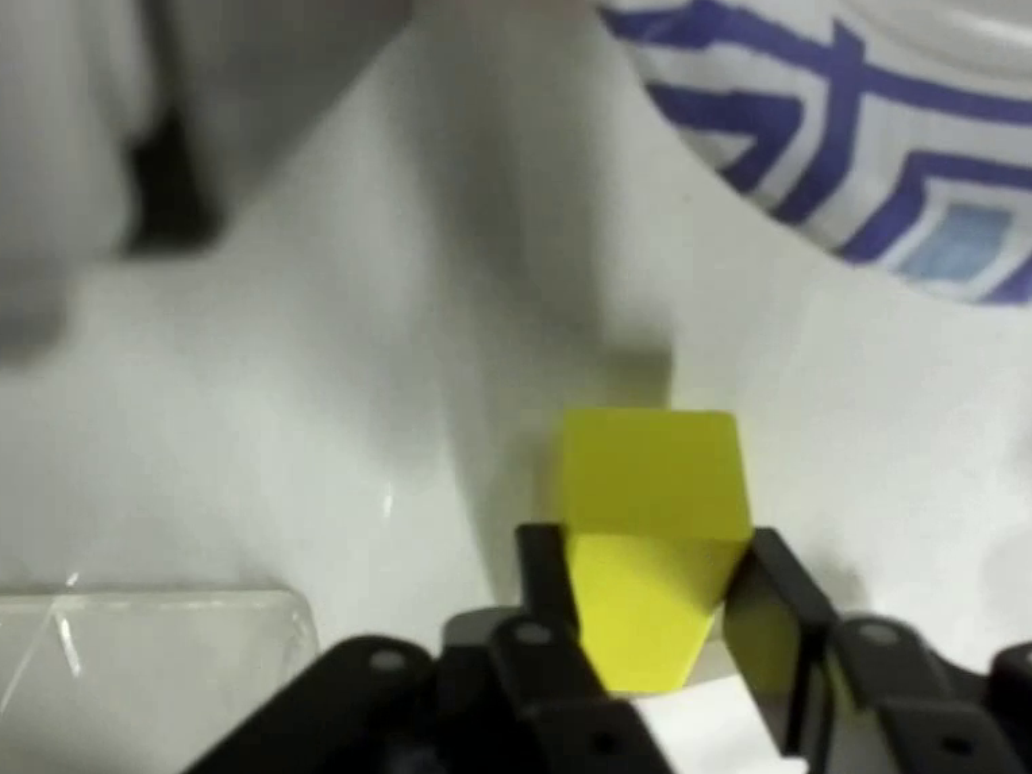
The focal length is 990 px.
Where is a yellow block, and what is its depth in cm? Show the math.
Pixel: (650, 476)
Edge pixels: (566, 552), (746, 546)
Size in pixels = sqrt((746 - 566)**2 + (552 - 546)**2) = 180 px
Real size ~ 2.8 cm
Depth = focal length * real size / size in pixels = 990 * 2.8 / 180 = 15.4 cm
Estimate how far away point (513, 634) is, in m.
0.127
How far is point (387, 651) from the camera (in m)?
0.119
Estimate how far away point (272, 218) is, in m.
0.164
